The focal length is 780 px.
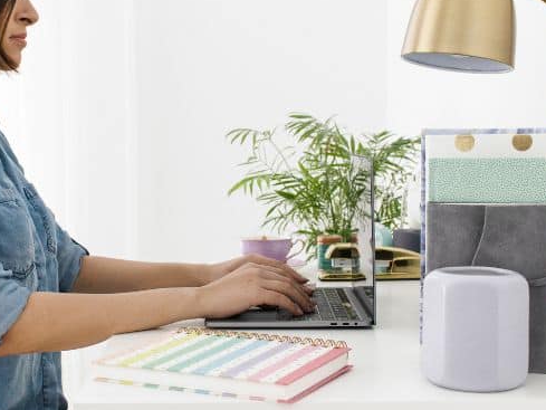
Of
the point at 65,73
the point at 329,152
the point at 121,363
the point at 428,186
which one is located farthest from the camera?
the point at 65,73

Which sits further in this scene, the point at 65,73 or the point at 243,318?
the point at 65,73

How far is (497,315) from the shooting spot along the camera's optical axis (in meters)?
0.74

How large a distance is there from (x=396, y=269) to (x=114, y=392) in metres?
0.88

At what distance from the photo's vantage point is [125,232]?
2.95 m

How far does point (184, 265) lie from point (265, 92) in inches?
73.9

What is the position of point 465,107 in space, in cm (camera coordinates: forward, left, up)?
(191, -46, 23)

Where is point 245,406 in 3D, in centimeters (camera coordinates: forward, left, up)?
(70, 3, -18)

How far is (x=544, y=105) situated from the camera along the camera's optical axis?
1.34m

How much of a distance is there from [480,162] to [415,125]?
172 cm

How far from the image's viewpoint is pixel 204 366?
753mm

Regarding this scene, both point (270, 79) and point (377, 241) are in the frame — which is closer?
point (377, 241)

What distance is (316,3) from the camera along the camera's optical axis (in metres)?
3.13

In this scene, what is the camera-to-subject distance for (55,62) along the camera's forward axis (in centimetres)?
227

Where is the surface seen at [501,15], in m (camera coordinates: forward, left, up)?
(0.99, -0.28, 0.23)

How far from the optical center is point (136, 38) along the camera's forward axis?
306 cm

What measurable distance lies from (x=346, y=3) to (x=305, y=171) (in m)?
1.65

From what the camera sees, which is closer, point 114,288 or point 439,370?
point 439,370

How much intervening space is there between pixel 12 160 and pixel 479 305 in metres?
0.75

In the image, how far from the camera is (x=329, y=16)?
3131mm

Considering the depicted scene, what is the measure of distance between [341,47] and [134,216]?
106 cm

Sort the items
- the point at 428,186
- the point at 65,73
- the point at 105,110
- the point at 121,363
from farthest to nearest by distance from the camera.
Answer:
the point at 105,110 → the point at 65,73 → the point at 428,186 → the point at 121,363

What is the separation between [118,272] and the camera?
133 cm
